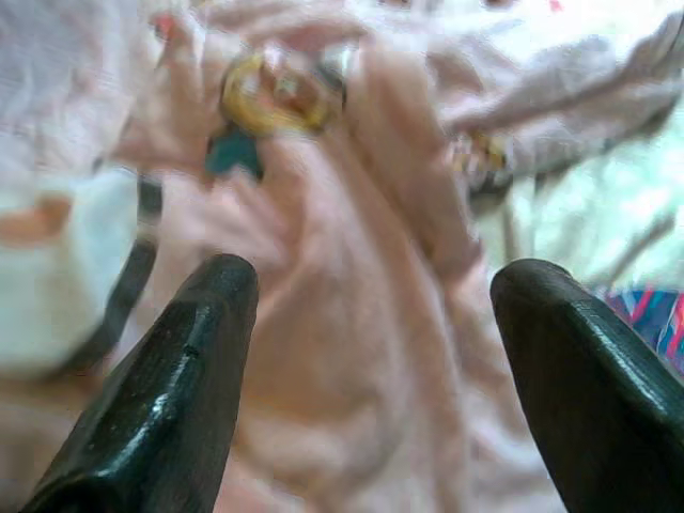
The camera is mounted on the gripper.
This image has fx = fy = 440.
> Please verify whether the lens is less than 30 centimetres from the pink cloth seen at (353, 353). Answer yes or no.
Yes.
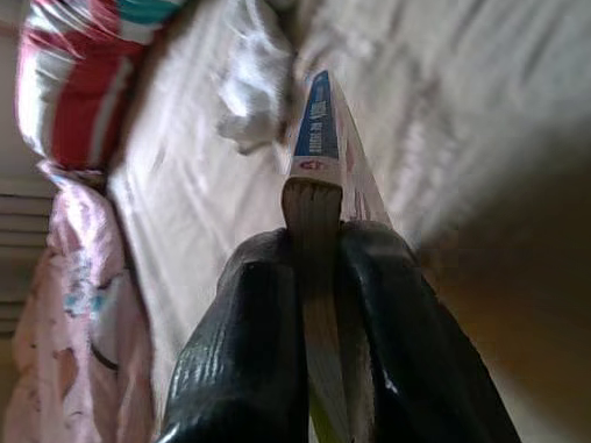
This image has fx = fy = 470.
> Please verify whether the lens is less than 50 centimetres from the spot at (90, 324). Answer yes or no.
No.
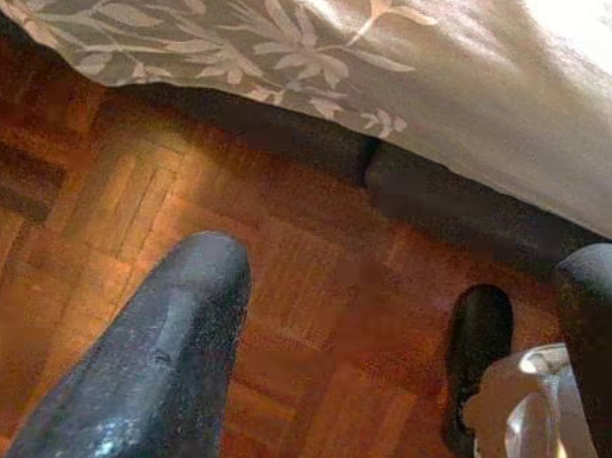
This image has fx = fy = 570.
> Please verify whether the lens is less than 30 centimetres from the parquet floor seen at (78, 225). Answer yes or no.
No.
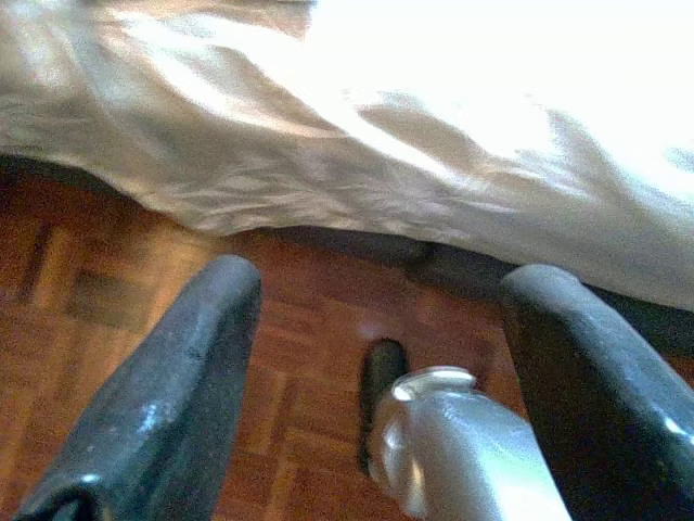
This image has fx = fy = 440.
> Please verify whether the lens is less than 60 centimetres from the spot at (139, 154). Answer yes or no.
Yes.
